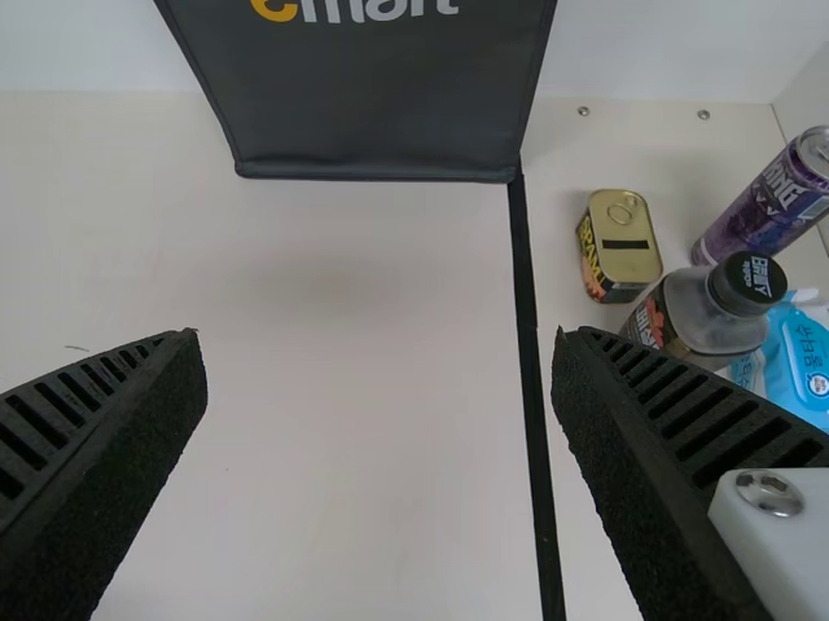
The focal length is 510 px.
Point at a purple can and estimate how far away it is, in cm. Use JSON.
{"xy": [771, 201], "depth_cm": 40.8}
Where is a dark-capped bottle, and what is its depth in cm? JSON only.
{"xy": [706, 312], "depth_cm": 34.4}
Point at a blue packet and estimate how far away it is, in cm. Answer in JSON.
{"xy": [801, 362], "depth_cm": 37.4}
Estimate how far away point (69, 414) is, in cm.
8.1
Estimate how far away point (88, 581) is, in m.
0.069
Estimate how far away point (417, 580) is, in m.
0.386
